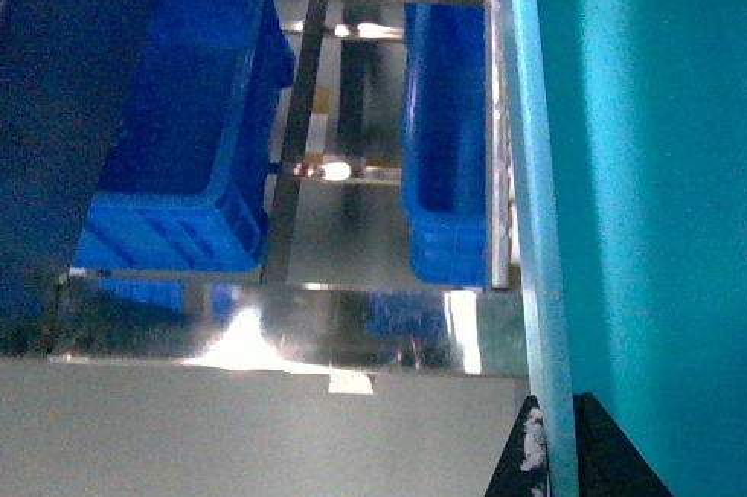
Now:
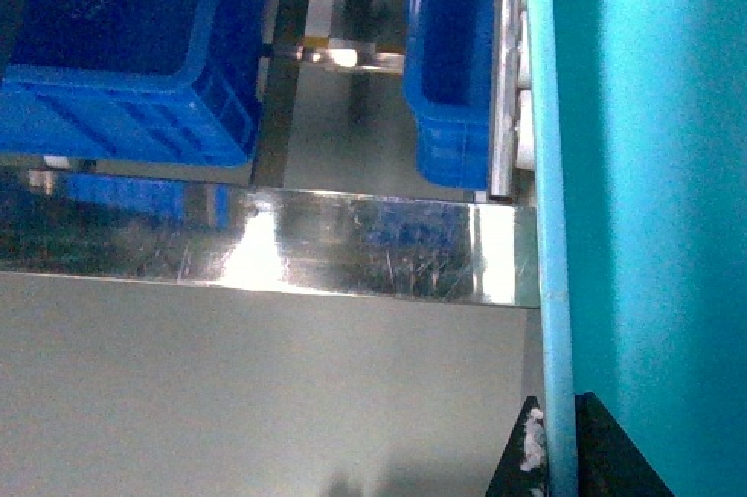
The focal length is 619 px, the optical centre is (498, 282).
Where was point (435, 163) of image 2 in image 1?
[428, 263]
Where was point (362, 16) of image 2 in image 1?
[353, 134]
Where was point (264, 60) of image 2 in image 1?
[271, 176]
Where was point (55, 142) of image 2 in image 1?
[79, 256]
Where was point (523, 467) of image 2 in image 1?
on the gripper
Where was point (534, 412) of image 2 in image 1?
on the gripper
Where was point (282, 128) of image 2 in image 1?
[287, 238]
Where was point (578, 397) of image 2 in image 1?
on the gripper
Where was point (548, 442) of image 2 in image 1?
on the gripper
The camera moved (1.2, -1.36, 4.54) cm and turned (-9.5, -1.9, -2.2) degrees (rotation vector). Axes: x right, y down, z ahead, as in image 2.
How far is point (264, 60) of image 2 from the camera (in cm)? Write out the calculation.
Match in image 1: (271, 176)
Lens distortion: small
Corrected for the turn = (271, 176) rotated by (9.5, 1.9, 2.2) degrees = (291, 59)
Shift in x = 291 - 264 = 27 px
Pixels from centre = 291 - 498 = -207 px
Depth = (focal length * move right - pixels from centre * move ahead) / shift = (619 * 1.2 - (-207) * 4.54) / 27 = (742.8 - (-939.78)) / 27 = 1682.58 / 27 = 62.3 cm
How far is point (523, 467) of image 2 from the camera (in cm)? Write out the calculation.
Match in image 1: it moves with the camera, so can't triangulate
Estimated depth: about 7.8 cm
